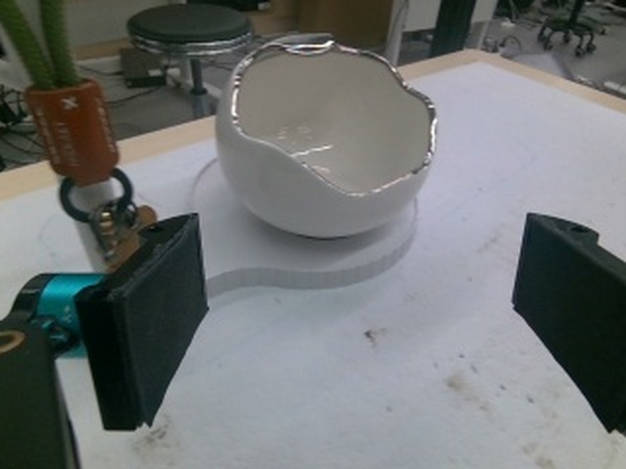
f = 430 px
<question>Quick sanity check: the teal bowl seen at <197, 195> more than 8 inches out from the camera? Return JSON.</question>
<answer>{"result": null}</answer>
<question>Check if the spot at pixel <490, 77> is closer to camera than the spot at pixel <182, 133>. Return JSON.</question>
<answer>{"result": false}</answer>
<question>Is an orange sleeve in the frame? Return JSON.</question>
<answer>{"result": true}</answer>
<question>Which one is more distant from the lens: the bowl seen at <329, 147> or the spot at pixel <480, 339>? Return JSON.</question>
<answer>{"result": "bowl seen at <329, 147>"}</answer>
